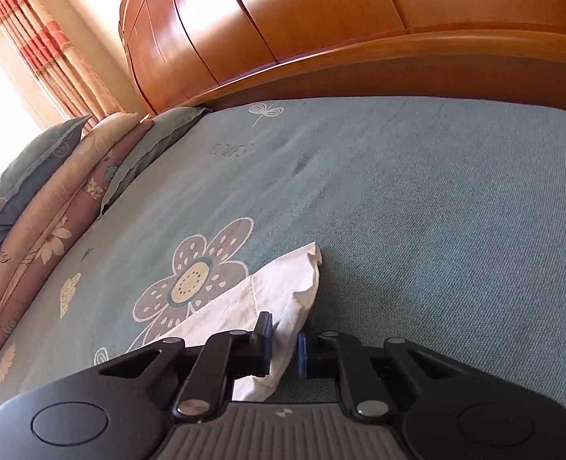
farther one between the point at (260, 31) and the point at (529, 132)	The point at (260, 31).
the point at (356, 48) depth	29.7 cm.
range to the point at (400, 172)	21.4 cm.
